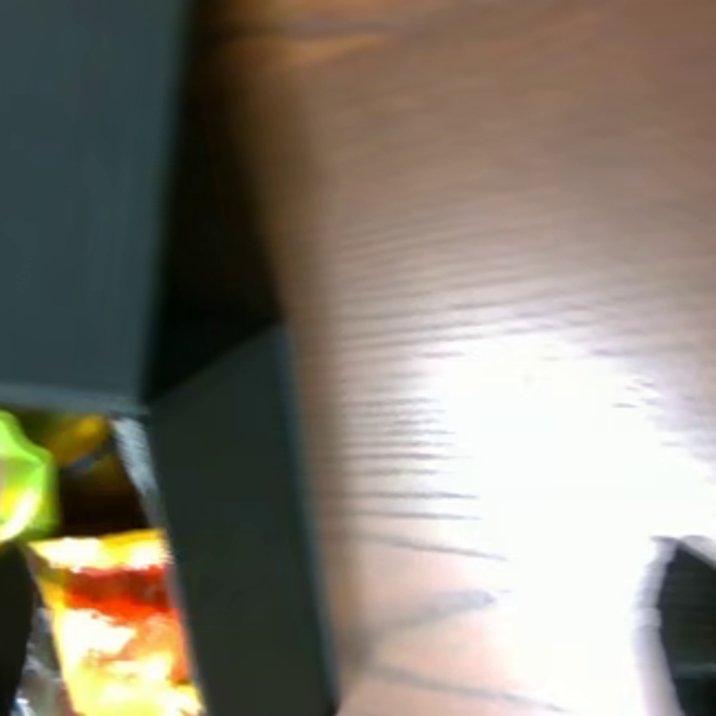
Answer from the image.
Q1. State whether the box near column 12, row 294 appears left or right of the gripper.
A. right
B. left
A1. B

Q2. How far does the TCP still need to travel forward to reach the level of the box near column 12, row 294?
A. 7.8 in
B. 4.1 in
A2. B

